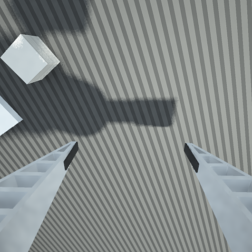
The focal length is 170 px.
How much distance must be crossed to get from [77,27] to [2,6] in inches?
2.45

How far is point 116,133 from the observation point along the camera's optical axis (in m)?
0.18

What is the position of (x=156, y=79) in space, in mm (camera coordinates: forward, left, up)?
(158, -29, 44)

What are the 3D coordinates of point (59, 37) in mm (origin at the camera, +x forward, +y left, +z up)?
(146, 57, 76)

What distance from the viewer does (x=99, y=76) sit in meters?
0.16

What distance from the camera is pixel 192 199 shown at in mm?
221

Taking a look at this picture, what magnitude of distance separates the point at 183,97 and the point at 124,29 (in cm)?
8.2

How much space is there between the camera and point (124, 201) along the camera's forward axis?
0.23 metres

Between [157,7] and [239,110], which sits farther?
[239,110]

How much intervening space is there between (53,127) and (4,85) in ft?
0.20

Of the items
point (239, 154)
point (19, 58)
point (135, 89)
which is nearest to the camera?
point (19, 58)

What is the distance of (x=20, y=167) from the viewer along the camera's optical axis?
20.6 centimetres

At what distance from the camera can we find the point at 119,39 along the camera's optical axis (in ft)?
0.48

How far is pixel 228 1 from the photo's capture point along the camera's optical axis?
13.2cm

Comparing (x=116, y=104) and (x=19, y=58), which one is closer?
(x=19, y=58)

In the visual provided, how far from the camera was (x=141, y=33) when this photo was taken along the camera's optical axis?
14.3 cm

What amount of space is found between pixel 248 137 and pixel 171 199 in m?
0.12

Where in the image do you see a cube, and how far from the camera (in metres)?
(30, 58), 0.129 metres
